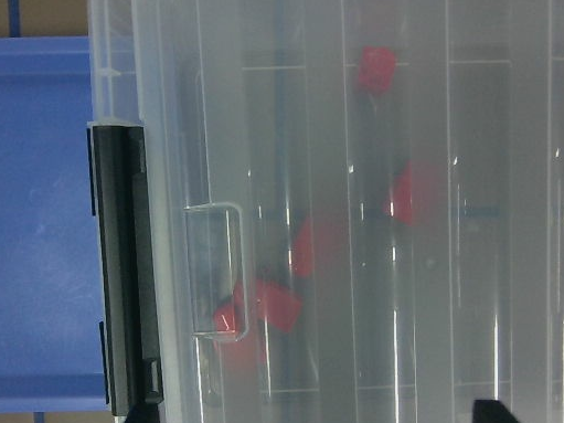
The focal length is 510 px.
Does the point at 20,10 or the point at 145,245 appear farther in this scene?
the point at 20,10

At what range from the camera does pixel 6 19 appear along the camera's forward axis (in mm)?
460

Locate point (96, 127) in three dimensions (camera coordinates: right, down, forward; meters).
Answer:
(-0.105, -0.047, 0.289)

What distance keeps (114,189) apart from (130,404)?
127mm

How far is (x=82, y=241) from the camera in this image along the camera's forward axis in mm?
475

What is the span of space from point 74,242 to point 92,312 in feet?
0.223

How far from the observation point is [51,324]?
48.0cm

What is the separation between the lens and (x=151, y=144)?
0.305m

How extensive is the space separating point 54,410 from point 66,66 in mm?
315

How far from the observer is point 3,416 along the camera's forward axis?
1.589 ft

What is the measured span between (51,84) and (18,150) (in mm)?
68

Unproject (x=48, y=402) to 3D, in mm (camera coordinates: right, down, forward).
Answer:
(-217, 177, 465)

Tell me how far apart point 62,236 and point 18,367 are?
0.134 m

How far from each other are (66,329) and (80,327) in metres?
0.013

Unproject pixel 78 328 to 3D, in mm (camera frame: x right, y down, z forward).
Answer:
(-193, 111, 481)

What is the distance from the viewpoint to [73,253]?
476 mm

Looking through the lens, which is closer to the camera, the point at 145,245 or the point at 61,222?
the point at 145,245

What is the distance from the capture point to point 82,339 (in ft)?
1.580

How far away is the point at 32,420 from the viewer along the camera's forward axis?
48.5 cm

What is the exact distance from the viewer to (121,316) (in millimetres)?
297
